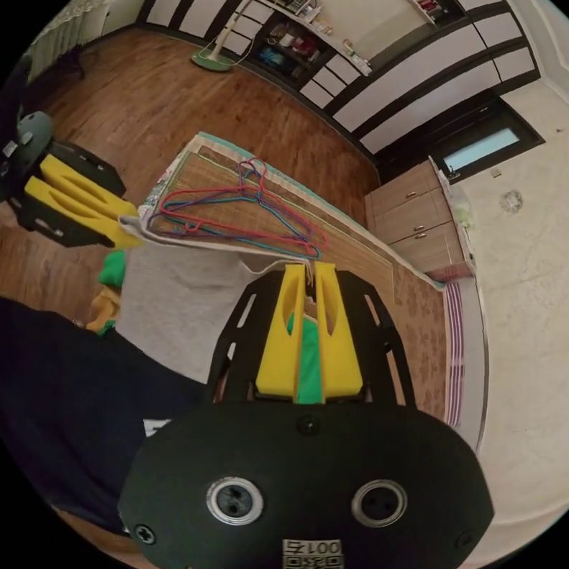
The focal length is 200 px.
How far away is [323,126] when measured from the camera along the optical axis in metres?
1.875

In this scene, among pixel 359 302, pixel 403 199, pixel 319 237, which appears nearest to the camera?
pixel 359 302

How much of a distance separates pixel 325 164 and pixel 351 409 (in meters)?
2.091

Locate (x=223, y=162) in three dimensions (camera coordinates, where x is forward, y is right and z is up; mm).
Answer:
(494, -181, 339)

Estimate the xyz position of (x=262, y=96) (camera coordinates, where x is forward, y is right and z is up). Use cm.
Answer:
(144.0, -27.1, 182.8)

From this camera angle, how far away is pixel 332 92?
60.54 inches

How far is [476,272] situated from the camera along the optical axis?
117.6 centimetres

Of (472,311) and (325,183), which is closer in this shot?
(472,311)

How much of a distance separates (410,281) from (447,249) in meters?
0.518

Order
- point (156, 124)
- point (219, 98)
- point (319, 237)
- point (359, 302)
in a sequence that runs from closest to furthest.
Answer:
point (359, 302)
point (319, 237)
point (156, 124)
point (219, 98)

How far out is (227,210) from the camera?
47.6 centimetres

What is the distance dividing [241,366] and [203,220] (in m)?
0.439

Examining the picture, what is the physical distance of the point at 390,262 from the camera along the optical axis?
927 mm

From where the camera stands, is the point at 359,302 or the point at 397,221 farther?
the point at 397,221

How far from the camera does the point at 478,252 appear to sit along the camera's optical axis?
118.3 cm

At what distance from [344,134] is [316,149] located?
2.568 feet

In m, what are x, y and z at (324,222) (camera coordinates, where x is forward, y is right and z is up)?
(0.680, 0.141, 0.218)

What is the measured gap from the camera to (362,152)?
2188 millimetres

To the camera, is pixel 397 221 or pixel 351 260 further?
pixel 397 221

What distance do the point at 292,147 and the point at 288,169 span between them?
0.298m

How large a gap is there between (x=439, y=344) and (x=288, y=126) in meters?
2.265

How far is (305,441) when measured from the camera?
1.71 inches

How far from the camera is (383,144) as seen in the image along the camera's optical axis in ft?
6.586
